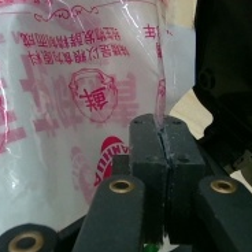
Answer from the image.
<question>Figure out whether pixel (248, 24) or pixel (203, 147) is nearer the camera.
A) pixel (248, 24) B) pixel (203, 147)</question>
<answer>A)</answer>
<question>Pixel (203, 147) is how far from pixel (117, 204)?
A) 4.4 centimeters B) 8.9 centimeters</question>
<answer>B)</answer>
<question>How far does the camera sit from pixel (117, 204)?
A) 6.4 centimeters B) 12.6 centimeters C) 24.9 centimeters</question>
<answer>A)</answer>
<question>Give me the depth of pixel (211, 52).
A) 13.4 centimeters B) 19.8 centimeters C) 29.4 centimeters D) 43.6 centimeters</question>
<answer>A)</answer>
